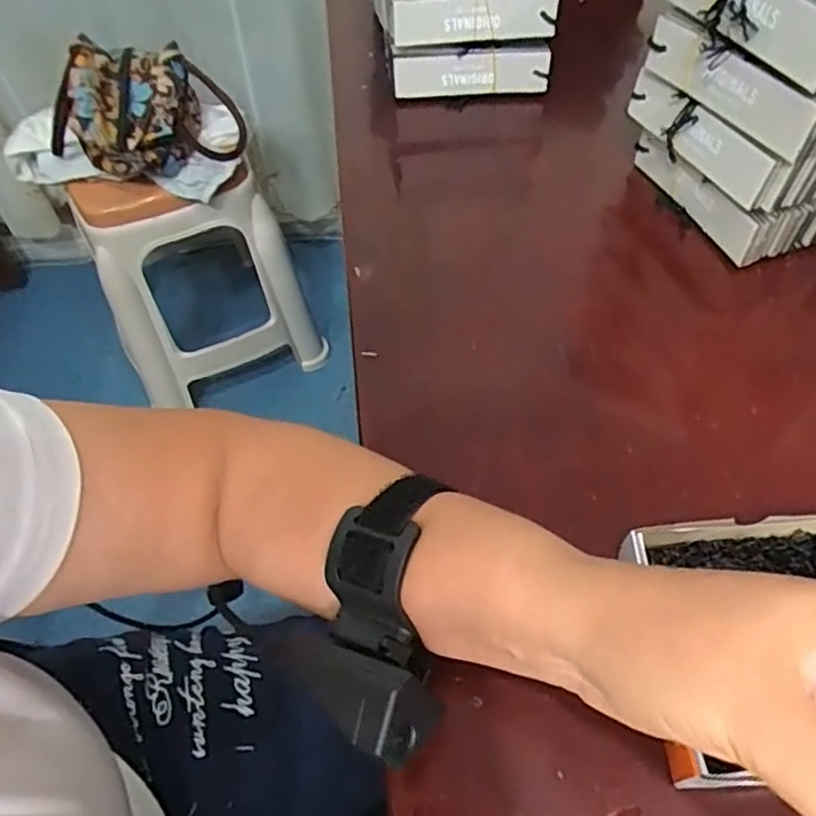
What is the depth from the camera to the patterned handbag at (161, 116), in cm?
95.7
